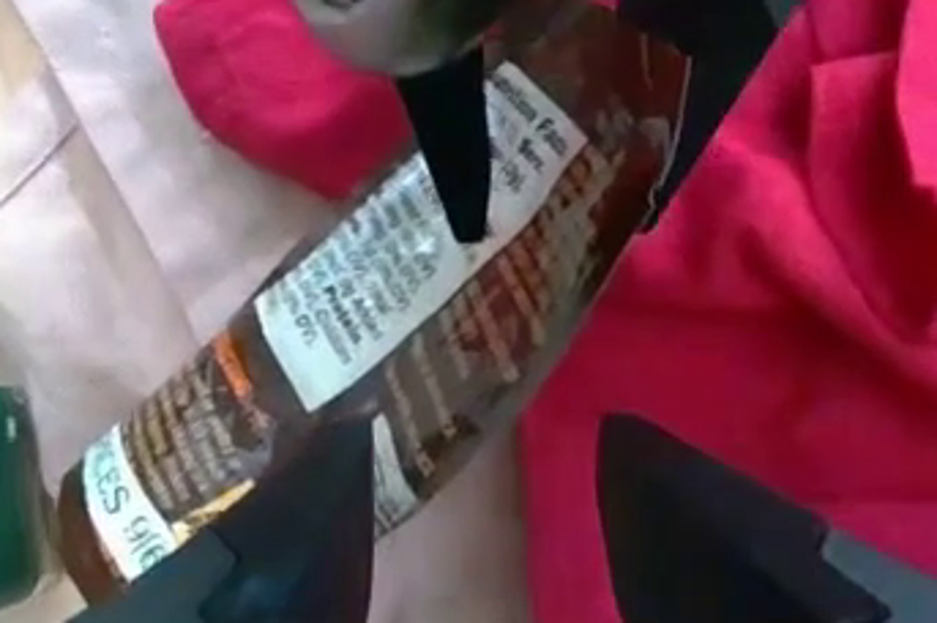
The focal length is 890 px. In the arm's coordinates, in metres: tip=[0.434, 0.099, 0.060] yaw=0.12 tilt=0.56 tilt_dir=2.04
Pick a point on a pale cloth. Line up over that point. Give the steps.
Pale cloth: pixel (80, 255)
Where the gripper would land: (534, 450)
Gap right in the picture ≈ -0.093 m
Gap up in the picture ≈ 0.038 m
Picture right, in the arm's axes = (cos(yaw), sin(yaw)) = (cos(0.12), sin(0.12)) = (0.993, 0.120)
Picture up, in the arm's axes = (-sin(yaw), cos(yaw)) = (-0.120, 0.993)
Move = gap right * picture right + gap up * picture up = -0.093 * (0.993, 0.120) + 0.038 * (-0.120, 0.993) = (-0.097, 0.027) m
Target = tip + move = (0.434, 0.099) + (-0.097, 0.027) = (0.337, 0.126) m
Distance to move = sqrt((-0.097)^2 + 0.027^2) = 0.101 m
Lined up already (within 0.02 m)? 0.101 >= 0.02, so no
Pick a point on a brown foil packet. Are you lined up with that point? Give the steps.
Brown foil packet: pixel (402, 329)
Where the gripper would land: (534, 450)
Gap right in the picture ≈ -0.016 m
Gap up in the picture ≈ 0.017 m
Picture right, in the arm's axes = (cos(yaw), sin(yaw)) = (cos(0.12), sin(0.12)) = (0.993, 0.120)
Picture up, in the arm's axes = (-sin(yaw), cos(yaw)) = (-0.120, 0.993)
Move = gap right * picture right + gap up * picture up = -0.016 * (0.993, 0.120) + 0.017 * (-0.120, 0.993) = (-0.018, 0.015) m
Target = tip + move = (0.434, 0.099) + (-0.018, 0.015) = (0.416, 0.114) m
Distance to move = sqrt((-0.018)^2 + 0.015^2) = 0.023 m
Lined up (within 0.02 m)? 0.023 >= 0.02, so no
